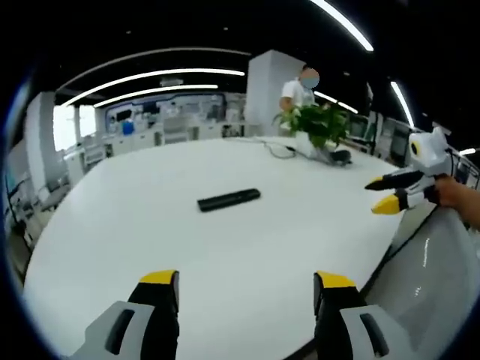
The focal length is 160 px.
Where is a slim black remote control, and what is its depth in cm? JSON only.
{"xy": [229, 199], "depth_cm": 35.7}
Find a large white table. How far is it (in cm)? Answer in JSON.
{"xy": [150, 232], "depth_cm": 25.2}
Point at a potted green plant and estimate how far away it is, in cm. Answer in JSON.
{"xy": [319, 124], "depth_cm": 63.0}
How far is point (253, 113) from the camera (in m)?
3.377
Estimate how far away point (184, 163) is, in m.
0.599
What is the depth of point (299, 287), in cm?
18.0
